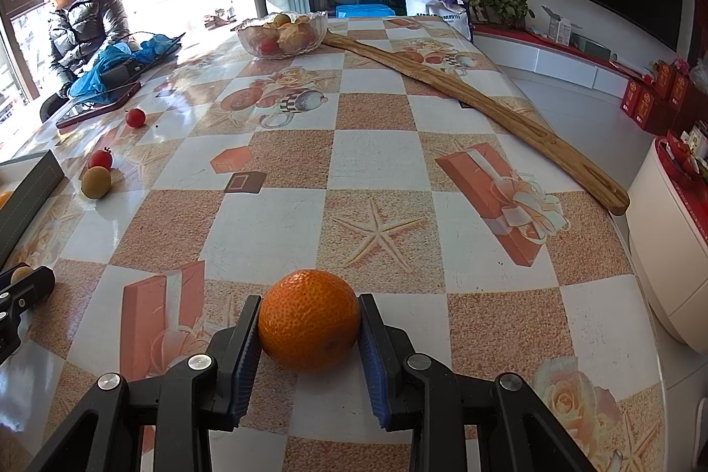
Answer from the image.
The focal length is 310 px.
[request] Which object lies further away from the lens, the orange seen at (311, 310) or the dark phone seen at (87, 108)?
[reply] the dark phone
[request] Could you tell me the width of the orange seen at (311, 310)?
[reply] roughly 3.3 centimetres
